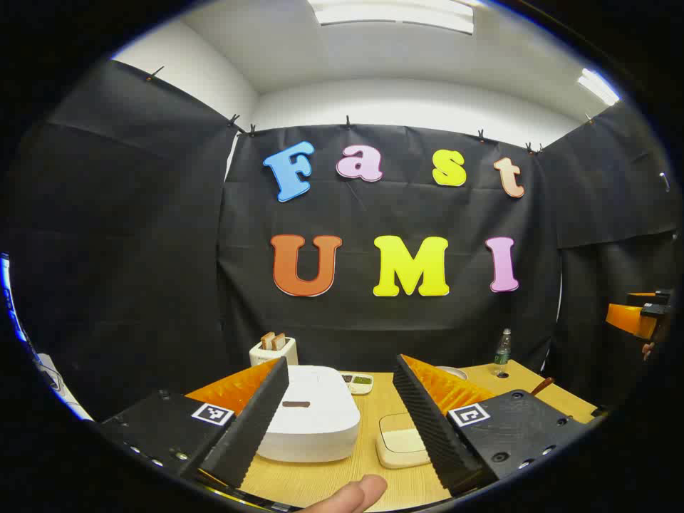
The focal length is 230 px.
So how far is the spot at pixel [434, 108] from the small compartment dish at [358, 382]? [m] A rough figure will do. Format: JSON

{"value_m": 1.71}

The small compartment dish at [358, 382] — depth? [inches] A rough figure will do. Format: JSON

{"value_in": 28}

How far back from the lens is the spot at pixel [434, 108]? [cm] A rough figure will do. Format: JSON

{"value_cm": 106}

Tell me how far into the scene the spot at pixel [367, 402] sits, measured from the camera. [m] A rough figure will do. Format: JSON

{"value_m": 0.56}

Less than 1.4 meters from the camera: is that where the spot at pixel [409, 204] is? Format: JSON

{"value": true}

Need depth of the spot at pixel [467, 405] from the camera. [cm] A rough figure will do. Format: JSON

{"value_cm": 7}

